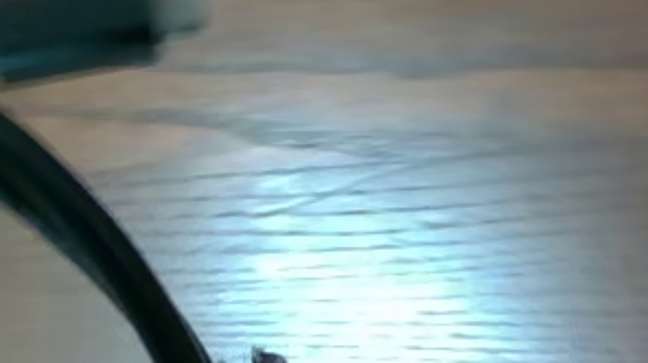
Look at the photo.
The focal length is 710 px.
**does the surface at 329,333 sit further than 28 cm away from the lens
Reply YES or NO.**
NO.

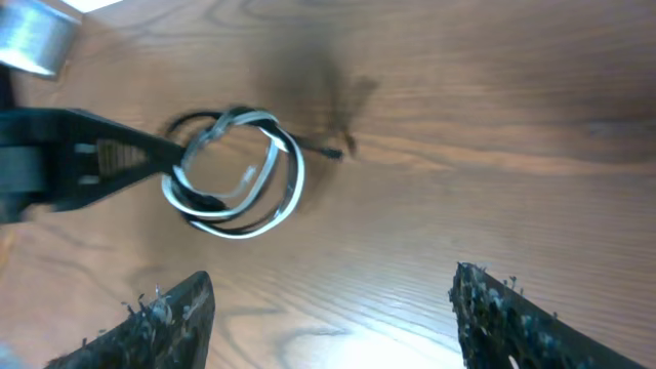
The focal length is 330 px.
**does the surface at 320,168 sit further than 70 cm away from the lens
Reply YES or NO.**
NO.

